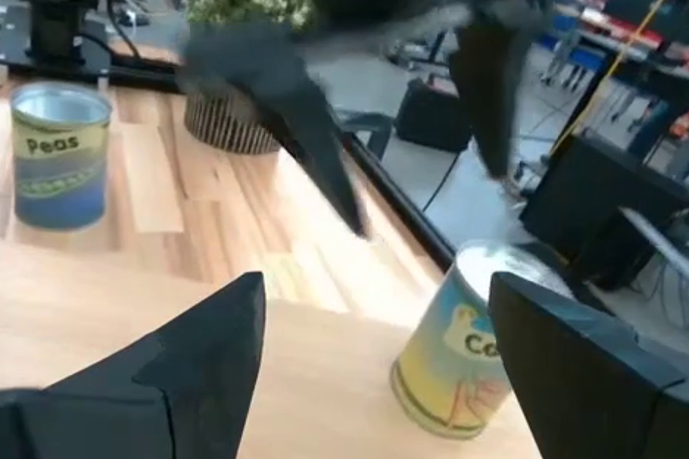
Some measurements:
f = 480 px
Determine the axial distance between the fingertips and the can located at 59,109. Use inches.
10.5 inches
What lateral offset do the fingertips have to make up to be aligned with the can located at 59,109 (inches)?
left by 8.8 inches
